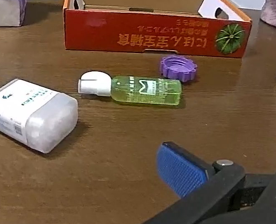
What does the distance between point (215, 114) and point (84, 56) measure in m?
0.23

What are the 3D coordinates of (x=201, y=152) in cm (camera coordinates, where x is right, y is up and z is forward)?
(7.4, -4.7, 35.1)

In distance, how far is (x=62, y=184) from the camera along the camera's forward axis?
288mm

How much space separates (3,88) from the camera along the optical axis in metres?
0.33

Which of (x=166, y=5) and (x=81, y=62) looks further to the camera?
(x=166, y=5)

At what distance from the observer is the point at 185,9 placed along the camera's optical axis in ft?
2.39

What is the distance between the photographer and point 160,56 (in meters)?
0.53

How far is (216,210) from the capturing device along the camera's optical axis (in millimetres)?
86

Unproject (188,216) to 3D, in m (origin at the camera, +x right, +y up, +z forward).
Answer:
(0.014, -0.027, 0.076)

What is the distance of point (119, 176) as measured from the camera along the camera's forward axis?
30.7cm

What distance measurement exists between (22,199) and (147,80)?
213 millimetres

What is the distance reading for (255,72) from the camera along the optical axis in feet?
1.73

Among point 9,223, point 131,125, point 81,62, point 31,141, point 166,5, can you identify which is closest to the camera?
point 9,223

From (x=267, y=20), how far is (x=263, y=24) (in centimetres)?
2.5

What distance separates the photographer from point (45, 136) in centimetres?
30.0

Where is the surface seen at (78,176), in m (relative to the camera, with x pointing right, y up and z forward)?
(-0.056, -0.064, 0.300)

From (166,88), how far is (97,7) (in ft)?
1.26

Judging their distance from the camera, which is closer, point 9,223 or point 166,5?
point 9,223

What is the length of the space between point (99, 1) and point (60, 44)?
21.7 cm

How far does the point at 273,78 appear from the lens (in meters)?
0.51

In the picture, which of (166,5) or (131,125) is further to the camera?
(166,5)

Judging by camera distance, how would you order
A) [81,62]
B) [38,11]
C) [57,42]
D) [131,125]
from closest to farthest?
[131,125]
[81,62]
[57,42]
[38,11]

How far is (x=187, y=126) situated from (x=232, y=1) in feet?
4.35
